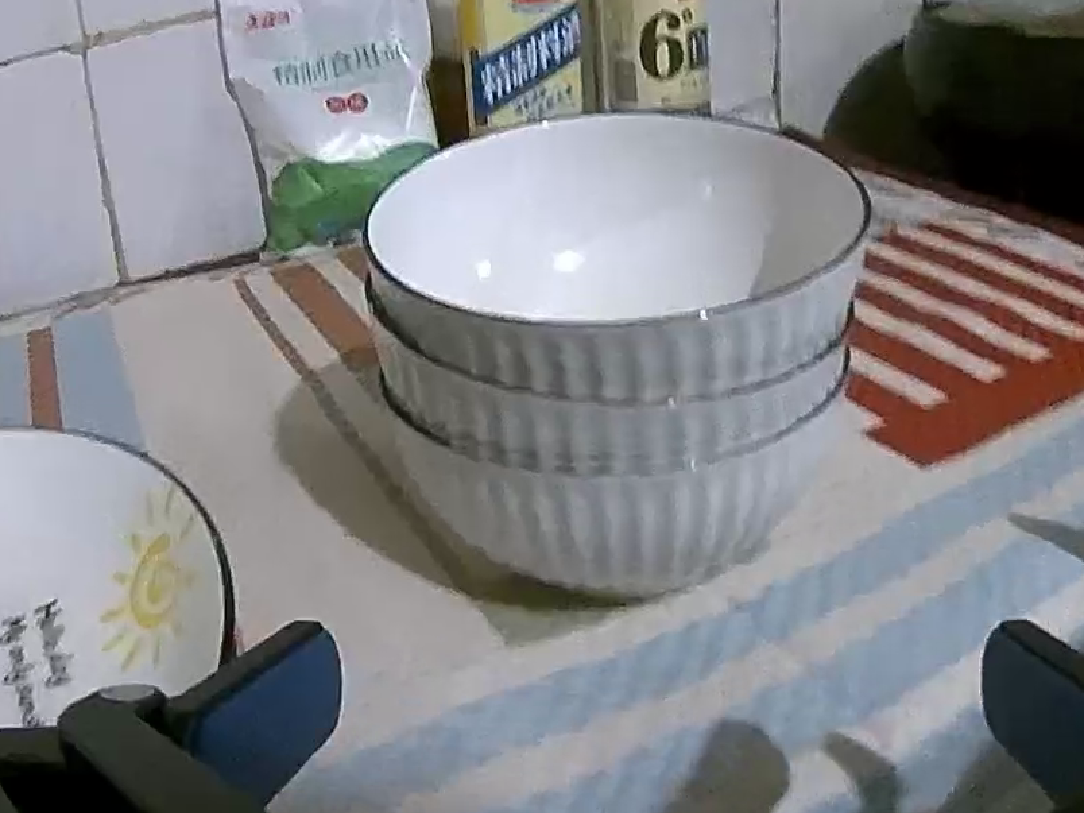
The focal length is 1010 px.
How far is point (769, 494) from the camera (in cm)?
22.8
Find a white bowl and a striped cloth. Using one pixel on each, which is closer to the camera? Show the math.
White bowl: pixel (606, 259), depth ≈ 29.0 cm
Striped cloth: pixel (770, 734), depth ≈ 21.5 cm
Compare the depths: 21.5 < 29.0
Closer to the camera: striped cloth
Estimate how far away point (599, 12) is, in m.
0.56
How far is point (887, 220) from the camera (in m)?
0.53
